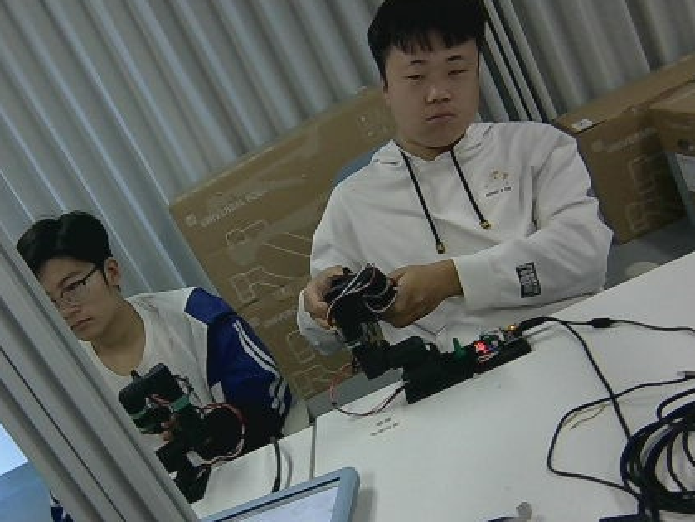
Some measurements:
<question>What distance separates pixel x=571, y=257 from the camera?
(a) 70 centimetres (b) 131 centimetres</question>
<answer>(b) 131 centimetres</answer>
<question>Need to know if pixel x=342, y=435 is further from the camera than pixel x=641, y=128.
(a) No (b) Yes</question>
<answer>(a) No</answer>
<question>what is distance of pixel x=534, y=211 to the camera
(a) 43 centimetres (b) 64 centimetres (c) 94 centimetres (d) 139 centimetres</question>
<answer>(d) 139 centimetres</answer>
